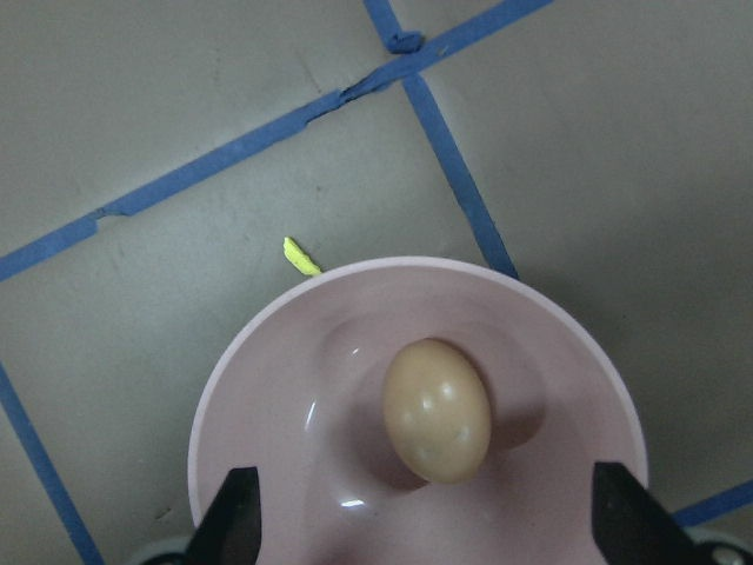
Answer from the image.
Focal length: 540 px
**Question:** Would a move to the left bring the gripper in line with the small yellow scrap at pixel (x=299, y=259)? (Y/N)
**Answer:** Y

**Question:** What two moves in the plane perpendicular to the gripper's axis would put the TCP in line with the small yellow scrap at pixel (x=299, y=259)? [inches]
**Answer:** left 1.8 inches and up 2.4 inches

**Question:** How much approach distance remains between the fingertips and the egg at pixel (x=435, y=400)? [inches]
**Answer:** 1.7 inches

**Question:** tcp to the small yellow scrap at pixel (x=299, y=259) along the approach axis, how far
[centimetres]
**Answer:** 6.4 centimetres

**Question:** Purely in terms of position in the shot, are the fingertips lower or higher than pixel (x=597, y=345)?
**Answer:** lower

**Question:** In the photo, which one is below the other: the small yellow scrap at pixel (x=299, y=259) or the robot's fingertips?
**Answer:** the robot's fingertips

